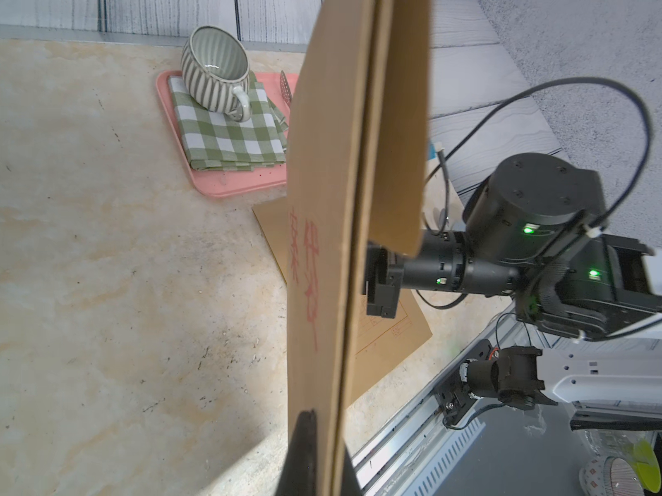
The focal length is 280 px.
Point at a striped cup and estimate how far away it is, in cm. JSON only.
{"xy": [214, 63], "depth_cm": 43.4}
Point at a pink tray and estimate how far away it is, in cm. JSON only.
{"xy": [214, 183], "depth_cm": 43.6}
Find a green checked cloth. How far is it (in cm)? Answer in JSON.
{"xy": [223, 143], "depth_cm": 44.9}
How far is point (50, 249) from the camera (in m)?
0.326
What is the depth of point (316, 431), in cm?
8.2
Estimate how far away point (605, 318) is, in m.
0.221
